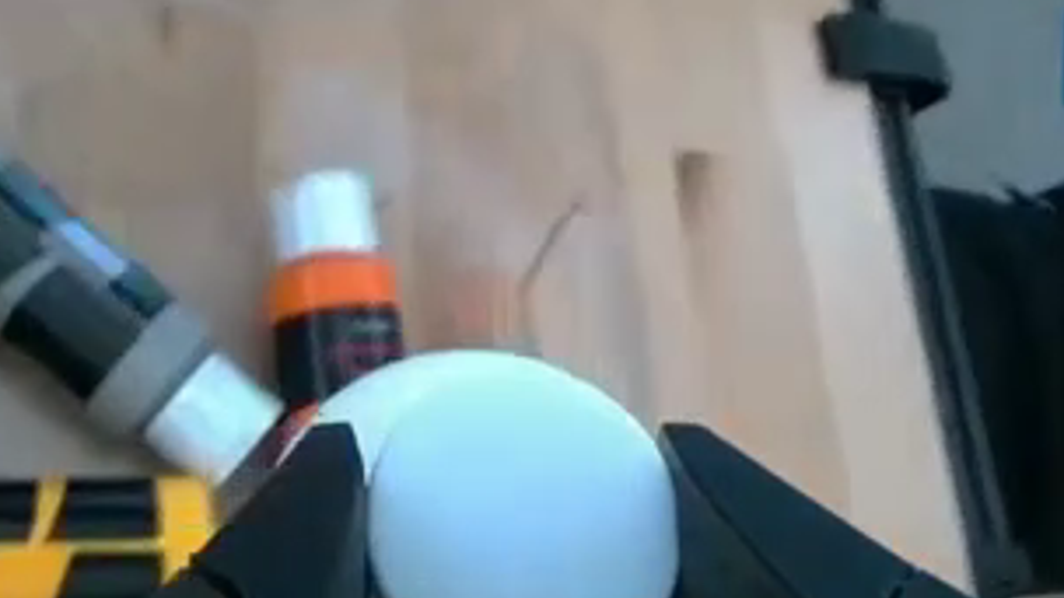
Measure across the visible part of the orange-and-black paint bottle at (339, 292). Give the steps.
Actual size ≈ 3.1 cm
Opposite edges: (270, 302), (395, 285)
Apparent size = √((395 - 270)² + (302 - 285)²) = 126 px
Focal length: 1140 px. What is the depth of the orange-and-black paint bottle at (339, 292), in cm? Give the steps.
Depth = focal length × actual size / apparent size = 1140 × 3.1 / 126 = 28.0 cm
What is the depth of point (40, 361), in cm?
25.7
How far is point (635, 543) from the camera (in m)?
0.095
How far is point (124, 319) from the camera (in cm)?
25.4
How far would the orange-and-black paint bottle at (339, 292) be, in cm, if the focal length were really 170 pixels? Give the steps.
Depth = focal length × actual size / apparent size = 170 × 3.1 / 126 = 4.2 cm
